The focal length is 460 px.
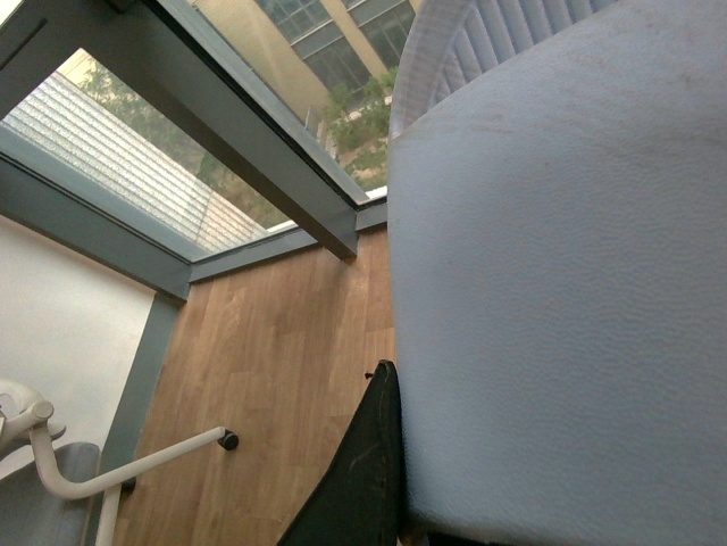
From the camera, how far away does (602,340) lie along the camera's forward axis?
0.064 metres

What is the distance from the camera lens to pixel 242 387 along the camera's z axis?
4.272 ft

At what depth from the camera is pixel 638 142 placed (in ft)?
0.208

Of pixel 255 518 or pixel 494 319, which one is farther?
pixel 255 518

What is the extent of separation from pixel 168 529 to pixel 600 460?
1.414 meters

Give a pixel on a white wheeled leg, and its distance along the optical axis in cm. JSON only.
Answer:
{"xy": [136, 466], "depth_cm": 95.8}

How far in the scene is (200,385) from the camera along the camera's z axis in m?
1.414

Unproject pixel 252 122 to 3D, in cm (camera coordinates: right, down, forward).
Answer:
(-24.7, -34.8, 100.9)

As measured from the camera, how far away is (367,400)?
8.0 cm

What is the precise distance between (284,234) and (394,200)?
1.469 metres

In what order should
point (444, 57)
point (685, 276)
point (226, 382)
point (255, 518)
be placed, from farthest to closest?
point (226, 382) → point (255, 518) → point (444, 57) → point (685, 276)

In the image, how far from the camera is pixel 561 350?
6.5 cm

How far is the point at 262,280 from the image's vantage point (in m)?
1.491

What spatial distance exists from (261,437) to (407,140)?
1.196 meters

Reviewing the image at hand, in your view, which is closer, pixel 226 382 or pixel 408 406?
pixel 408 406

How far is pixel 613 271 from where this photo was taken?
6.4cm

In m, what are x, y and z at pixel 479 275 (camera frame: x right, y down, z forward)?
(0.018, 0.000, 0.071)

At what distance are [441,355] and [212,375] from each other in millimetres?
1441
